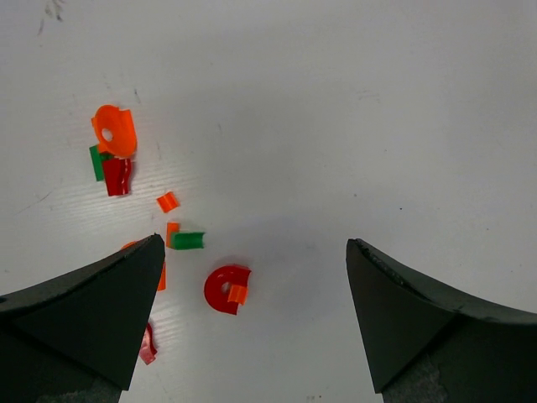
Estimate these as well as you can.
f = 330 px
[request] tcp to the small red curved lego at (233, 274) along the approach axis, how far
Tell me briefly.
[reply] Approx. 6.6 centimeters.
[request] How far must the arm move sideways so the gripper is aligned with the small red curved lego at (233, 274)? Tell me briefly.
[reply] It's 2.7 centimeters to the left.
